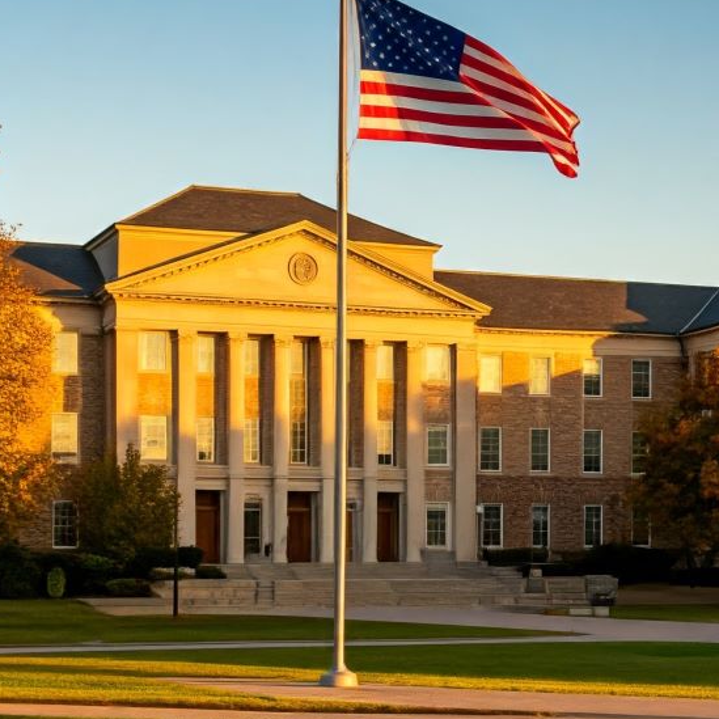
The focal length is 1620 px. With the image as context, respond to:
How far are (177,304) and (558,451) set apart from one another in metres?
20.0

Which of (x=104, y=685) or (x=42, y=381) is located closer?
(x=104, y=685)

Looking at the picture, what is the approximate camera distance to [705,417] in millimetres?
56564

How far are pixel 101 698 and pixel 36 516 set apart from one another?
4191 cm

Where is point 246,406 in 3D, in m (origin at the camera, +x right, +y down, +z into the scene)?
(-4.71, 1.98, 68.11)

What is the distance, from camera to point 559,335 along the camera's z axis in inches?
2957

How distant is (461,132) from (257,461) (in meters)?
46.5

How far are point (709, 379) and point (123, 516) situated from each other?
21.8 meters

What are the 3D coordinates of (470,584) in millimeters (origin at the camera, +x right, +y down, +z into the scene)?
(4296, 8684, 62308)

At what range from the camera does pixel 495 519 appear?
74155 mm

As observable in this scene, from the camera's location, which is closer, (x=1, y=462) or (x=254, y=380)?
(x=1, y=462)

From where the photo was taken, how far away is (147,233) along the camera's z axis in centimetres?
6712

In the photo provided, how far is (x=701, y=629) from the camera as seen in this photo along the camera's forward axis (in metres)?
39.4

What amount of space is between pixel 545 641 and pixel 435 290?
120 ft

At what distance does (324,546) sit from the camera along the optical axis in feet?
228

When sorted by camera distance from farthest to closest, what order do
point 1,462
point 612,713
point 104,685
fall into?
point 1,462 > point 104,685 > point 612,713

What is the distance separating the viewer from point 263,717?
1821cm

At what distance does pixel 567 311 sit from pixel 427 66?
5460 cm

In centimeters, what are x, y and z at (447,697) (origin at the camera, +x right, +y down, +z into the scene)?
(113, 432, 2072)

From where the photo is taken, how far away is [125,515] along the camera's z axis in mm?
59877

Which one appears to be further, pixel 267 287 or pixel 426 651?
pixel 267 287

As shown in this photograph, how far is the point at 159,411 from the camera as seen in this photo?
6651 cm

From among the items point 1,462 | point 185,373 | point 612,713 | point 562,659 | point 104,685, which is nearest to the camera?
point 612,713
